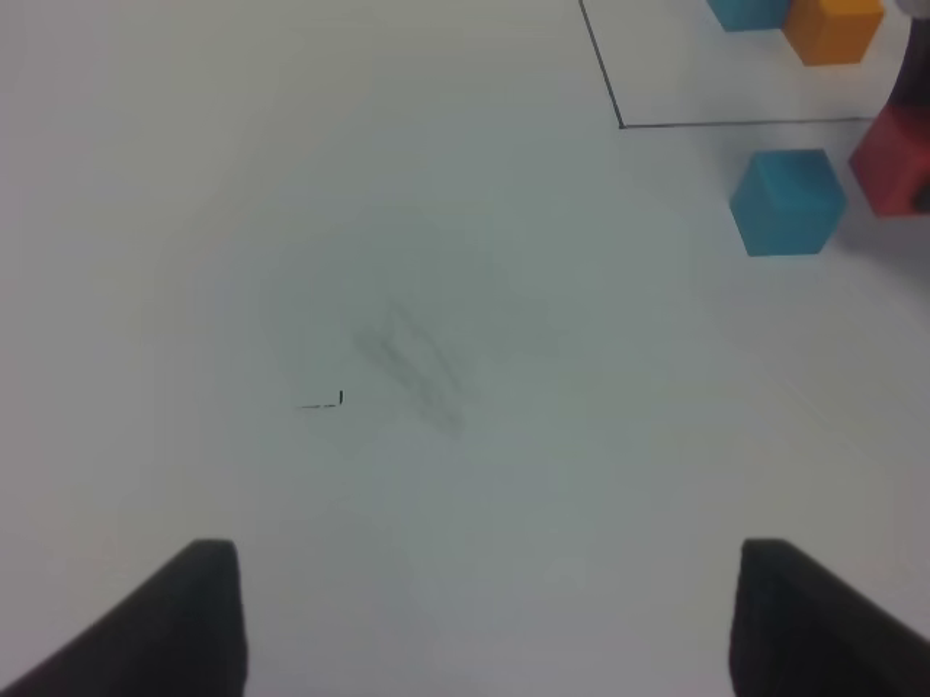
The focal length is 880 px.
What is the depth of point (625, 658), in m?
0.33
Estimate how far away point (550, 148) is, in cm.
49.2
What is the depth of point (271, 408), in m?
0.39
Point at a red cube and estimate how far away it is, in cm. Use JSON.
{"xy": [895, 160], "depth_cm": 40.2}
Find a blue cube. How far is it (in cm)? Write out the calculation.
Pixel: (788, 201)
Edge pixels: (730, 204), (844, 201)
Size in the image = sqrt((844 - 730)^2 + (204 - 201)^2) = 114 px
True size ≈ 5.8 cm
Depth = focal length * true size / size in the image = 880 * 5.8 / 114 = 44.8 cm
